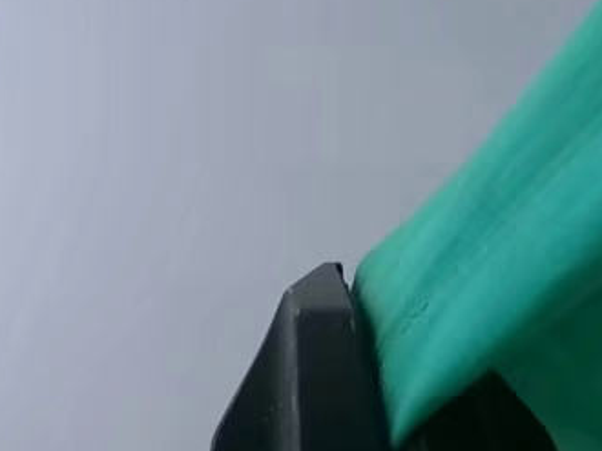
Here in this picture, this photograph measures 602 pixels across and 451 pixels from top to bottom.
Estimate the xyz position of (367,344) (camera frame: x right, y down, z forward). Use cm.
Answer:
(0.7, 1.2, 7.4)

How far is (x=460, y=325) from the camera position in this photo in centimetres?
6.8

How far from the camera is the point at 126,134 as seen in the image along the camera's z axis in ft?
1.685

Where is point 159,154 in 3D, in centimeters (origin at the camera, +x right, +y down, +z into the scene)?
(-10.2, -5.1, 51.2)

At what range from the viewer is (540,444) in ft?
0.208

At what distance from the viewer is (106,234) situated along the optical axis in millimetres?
513

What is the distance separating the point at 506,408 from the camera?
0.065 m

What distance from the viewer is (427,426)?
65mm

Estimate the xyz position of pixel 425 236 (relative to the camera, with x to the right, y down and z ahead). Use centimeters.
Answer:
(1.3, 0.1, 7.5)

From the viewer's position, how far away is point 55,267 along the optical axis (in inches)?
20.29

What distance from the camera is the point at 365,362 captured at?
72 mm

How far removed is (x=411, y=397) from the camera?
0.220 ft
